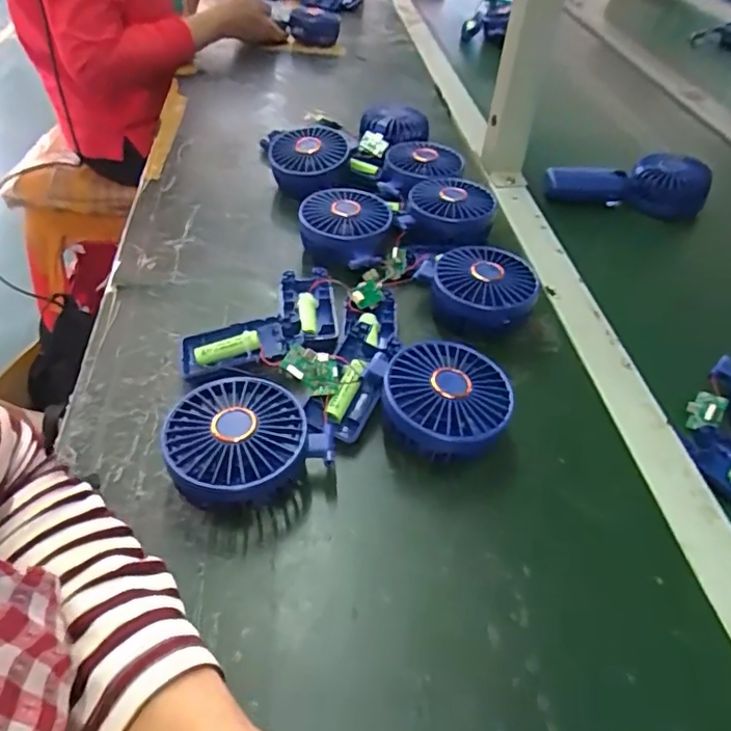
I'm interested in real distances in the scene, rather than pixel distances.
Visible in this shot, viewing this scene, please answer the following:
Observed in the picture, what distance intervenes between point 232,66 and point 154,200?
0.397 meters

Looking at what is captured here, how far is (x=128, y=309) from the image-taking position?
50.6 centimetres

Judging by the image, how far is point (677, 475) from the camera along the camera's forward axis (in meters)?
0.401

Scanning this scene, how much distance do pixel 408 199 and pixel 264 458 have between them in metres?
0.341

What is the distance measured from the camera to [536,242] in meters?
0.609

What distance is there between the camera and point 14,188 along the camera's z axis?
98.6cm

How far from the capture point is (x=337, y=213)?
55.0cm

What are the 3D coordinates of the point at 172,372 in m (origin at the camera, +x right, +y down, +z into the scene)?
(-0.148, 0.005, 0.450)

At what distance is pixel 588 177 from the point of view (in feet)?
2.202

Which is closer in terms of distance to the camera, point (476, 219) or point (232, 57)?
point (476, 219)

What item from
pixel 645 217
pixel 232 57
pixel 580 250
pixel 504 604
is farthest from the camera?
pixel 232 57

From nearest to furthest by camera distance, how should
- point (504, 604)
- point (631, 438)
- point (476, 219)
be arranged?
1. point (504, 604)
2. point (631, 438)
3. point (476, 219)

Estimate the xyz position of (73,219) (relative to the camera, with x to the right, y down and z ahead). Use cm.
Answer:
(-50.5, -25.2, 101.1)

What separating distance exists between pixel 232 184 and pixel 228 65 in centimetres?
33.1

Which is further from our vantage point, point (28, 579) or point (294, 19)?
point (294, 19)

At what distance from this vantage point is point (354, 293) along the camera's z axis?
1.596 feet

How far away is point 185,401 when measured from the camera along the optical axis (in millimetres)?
378

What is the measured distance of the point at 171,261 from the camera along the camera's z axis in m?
0.538

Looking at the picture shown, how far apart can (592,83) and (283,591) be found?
861mm

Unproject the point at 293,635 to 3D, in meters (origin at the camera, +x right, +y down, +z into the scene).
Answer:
(-0.040, 0.150, 0.324)

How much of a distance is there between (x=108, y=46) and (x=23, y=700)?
0.844 metres

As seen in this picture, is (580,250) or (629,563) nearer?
(629,563)

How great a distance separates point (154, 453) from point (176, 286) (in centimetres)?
18.1
